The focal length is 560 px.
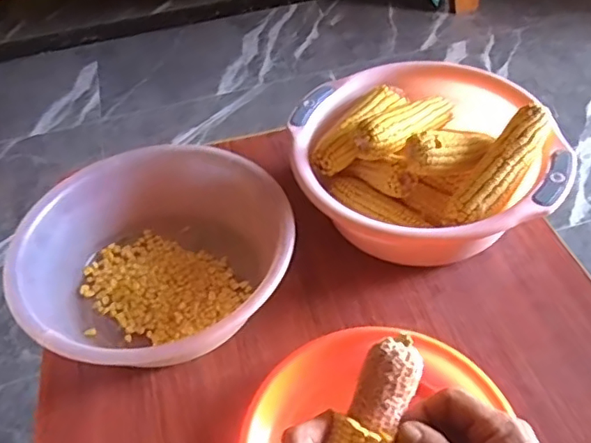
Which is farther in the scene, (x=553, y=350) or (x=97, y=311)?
(x=97, y=311)

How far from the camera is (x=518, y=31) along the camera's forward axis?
82.84 inches

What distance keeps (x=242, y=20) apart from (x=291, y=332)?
5.401 feet

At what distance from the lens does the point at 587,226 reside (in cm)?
135.8

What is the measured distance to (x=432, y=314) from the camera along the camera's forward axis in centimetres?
59.8

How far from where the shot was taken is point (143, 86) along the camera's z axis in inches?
68.00

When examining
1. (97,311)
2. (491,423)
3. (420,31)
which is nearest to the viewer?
(491,423)

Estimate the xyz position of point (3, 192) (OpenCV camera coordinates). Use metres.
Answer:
(-0.759, -0.075, 1.459)

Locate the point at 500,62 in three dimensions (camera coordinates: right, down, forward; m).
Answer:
(0.672, -0.523, 1.817)

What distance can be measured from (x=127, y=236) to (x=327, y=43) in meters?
1.466

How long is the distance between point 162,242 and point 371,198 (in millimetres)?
255

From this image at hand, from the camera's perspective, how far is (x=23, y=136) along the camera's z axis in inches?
62.51

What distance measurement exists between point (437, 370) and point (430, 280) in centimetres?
12.5

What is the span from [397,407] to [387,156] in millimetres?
352

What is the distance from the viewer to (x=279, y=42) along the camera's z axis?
190.0cm

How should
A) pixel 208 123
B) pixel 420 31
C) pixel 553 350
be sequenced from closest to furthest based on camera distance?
pixel 553 350, pixel 208 123, pixel 420 31

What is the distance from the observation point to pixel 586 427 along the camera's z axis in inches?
19.69

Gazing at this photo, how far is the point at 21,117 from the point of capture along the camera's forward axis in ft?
5.465

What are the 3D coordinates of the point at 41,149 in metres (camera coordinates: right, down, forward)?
(-0.708, -0.201, 1.563)

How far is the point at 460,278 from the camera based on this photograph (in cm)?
62.7

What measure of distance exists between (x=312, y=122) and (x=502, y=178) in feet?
0.744

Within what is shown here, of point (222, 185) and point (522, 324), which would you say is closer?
point (522, 324)

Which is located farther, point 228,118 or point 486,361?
point 228,118
